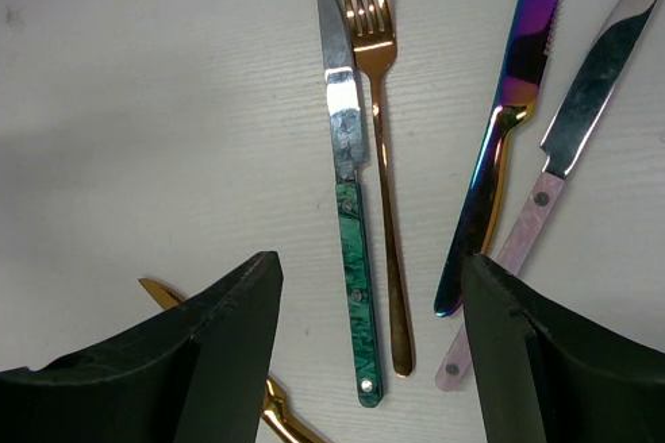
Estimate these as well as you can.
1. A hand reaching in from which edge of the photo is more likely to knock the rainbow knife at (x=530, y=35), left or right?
right
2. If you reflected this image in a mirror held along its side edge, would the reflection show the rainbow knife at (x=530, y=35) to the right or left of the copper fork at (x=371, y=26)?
left
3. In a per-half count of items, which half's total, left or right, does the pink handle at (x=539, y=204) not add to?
left
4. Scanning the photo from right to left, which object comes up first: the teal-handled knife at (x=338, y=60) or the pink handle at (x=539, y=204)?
the pink handle
